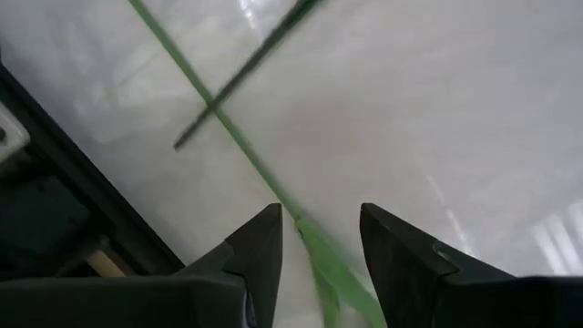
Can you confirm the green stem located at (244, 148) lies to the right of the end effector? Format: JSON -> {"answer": false}
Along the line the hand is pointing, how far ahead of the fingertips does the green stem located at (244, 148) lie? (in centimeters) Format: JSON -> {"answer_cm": 8.0}
